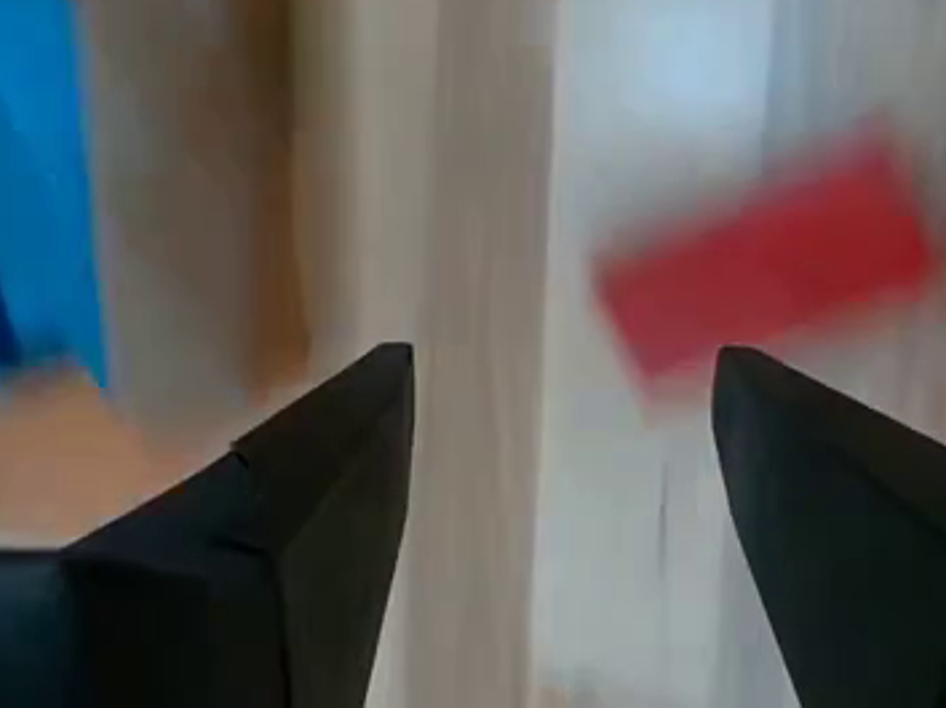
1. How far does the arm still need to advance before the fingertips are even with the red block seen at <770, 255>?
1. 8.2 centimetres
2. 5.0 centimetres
2.
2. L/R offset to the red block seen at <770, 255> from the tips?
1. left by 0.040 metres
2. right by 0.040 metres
2.
